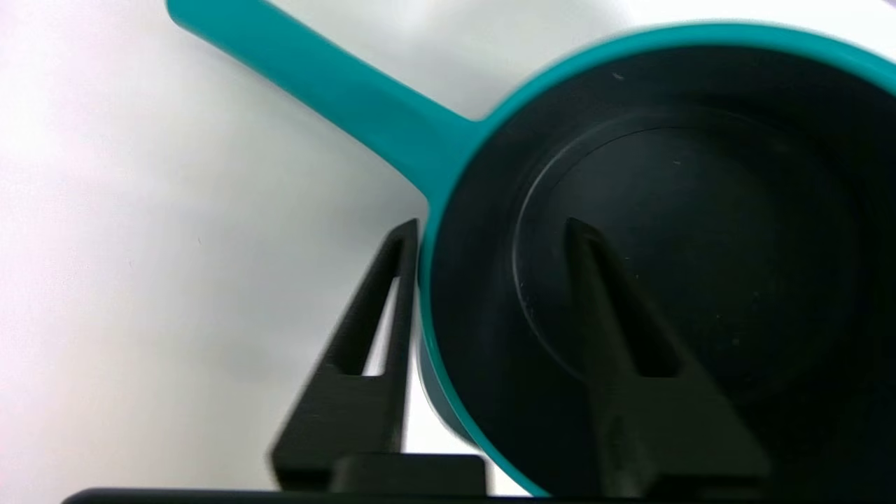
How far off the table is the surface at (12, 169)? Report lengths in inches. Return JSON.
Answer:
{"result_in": 0.0}
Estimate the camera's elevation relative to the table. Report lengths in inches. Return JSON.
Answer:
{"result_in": 6.7}
